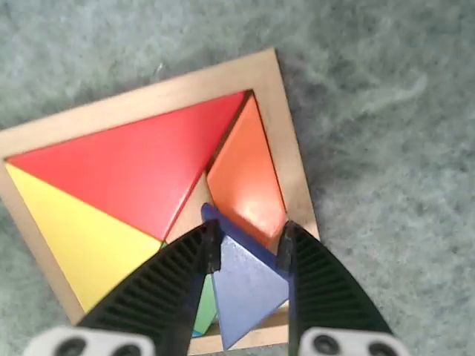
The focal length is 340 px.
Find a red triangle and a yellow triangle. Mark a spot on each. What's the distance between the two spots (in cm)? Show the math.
Red triangle: at (136, 170), depth ≈ 12.7 cm
Yellow triangle: at (96, 248), depth ≈ 14.4 cm
Difference across the image ≈ 4.0 cm
Depth difference = 14.4 − 12.7 = 1.7 cm
Distance = √(difference across the image² + depth difference²) = √(4.0² + 1.7²) = 4.3 cm
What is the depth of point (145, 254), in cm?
14.1
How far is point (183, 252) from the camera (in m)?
0.107
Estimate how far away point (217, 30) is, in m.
0.115
